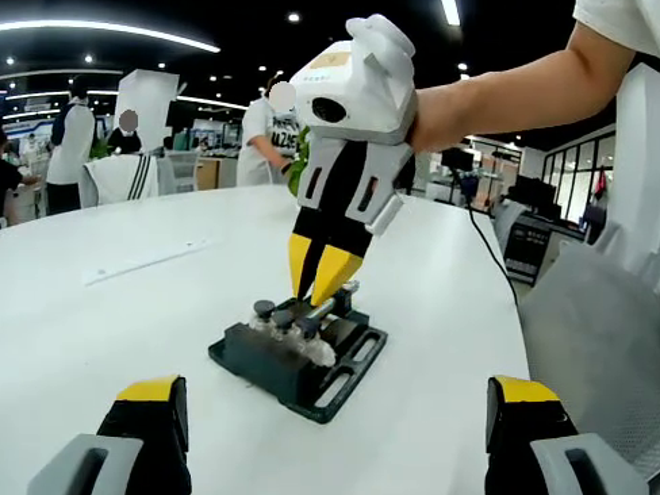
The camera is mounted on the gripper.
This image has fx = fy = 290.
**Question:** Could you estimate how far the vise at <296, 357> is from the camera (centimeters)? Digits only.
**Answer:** 21.4

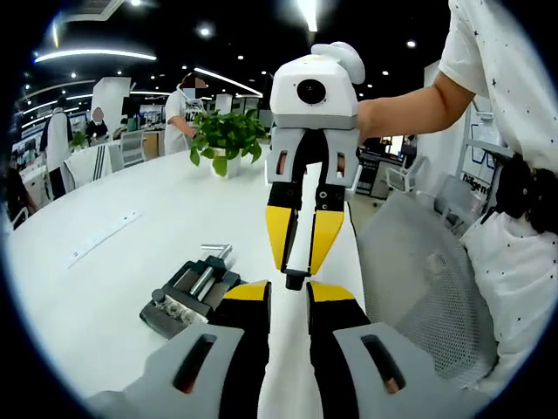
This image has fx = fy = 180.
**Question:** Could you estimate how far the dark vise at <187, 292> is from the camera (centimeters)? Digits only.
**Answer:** 20.4

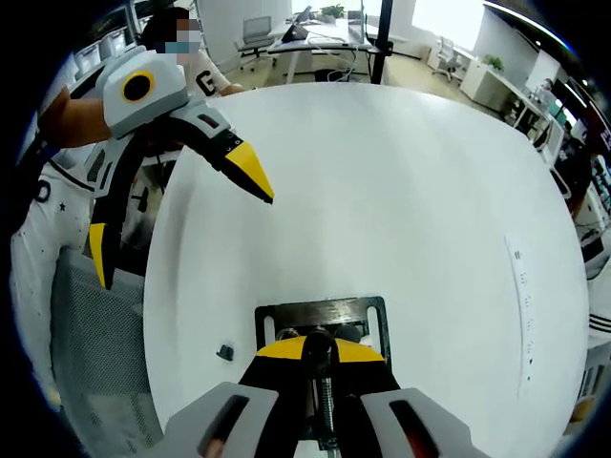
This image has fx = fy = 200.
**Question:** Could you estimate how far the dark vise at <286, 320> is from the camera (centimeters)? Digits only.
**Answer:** 16.1

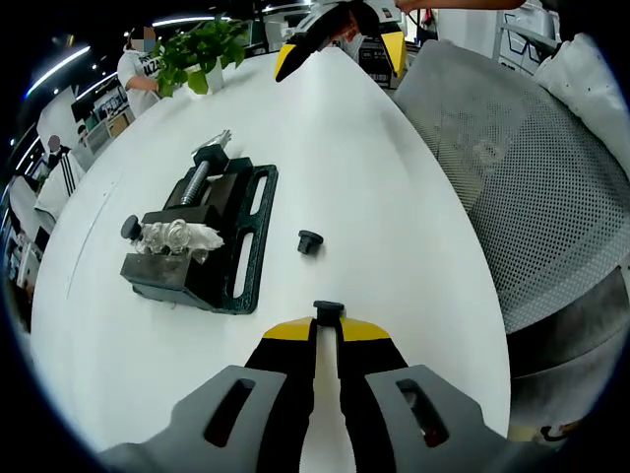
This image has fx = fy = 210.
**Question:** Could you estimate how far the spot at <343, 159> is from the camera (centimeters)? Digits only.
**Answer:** 22.8

